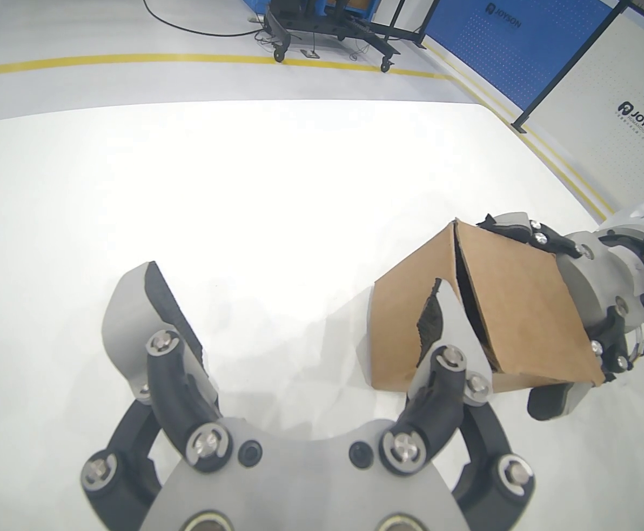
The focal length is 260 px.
Compared with the carton at (x=518, y=317), the spot at pixel (x=83, y=123) is farther from the lens by 66 mm.
Compared with the spot at pixel (x=390, y=319), the spot at pixel (x=217, y=1) is farther from the lens by 1822 mm.
Compared with the spot at pixel (x=544, y=365), the spot at pixel (x=463, y=34) is farther from the lens by 2484 mm.
Given the spot at pixel (x=229, y=38) and the spot at pixel (x=294, y=337), the farther one from the lens is the spot at pixel (x=229, y=38).
Straight-line distance, the carton at (x=518, y=317) to the spot at pixel (x=217, y=1): 3039 mm.
